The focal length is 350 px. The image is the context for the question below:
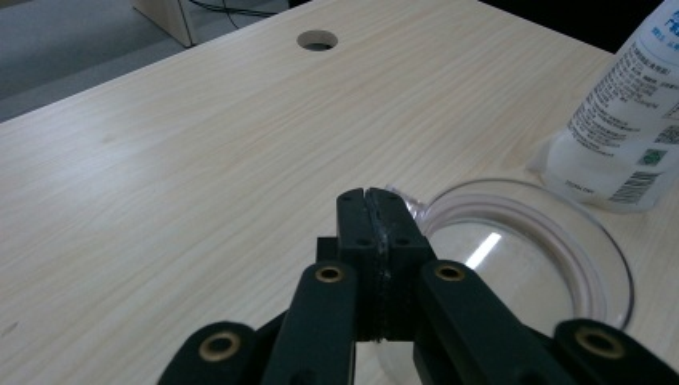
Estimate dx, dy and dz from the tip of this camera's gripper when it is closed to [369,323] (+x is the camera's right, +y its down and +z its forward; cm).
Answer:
(-0.2, 2.4, -2.9)

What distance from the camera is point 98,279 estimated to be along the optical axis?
0.733 ft

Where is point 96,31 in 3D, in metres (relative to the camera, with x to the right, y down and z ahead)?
(-1.149, -0.763, 1.630)

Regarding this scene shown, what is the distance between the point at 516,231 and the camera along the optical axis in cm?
24.1

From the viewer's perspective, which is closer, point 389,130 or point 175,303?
point 175,303

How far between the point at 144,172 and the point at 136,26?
1807 mm

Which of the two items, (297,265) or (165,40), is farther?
(165,40)

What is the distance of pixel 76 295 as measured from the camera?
21.6 cm

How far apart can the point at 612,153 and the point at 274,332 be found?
26.8 centimetres

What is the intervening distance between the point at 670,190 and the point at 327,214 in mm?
293

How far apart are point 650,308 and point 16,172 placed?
47.2 cm

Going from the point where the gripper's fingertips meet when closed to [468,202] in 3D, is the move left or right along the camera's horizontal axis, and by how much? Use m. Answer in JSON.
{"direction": "right", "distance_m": 0.077}

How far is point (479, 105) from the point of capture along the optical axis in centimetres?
35.4

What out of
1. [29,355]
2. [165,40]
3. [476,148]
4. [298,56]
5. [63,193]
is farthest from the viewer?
[165,40]

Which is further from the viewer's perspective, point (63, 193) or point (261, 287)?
point (63, 193)

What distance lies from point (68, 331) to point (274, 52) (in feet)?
1.052

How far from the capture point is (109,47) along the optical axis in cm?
155.8

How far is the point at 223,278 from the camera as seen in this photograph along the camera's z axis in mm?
229

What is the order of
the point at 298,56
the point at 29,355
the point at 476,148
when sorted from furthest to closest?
the point at 298,56 > the point at 476,148 > the point at 29,355

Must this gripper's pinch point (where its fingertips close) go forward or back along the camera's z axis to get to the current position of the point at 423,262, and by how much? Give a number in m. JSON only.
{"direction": "back", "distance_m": 0.031}

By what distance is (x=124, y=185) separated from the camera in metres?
0.271

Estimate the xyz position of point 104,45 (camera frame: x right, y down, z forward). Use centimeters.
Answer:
(-106.4, -66.6, 156.1)

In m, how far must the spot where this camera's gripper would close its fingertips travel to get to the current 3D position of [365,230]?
0.023

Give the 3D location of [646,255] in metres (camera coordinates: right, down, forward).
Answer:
(0.224, 0.046, 0.253)

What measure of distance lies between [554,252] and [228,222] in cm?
22.7

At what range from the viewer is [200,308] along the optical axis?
216 millimetres

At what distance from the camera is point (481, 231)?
0.244m
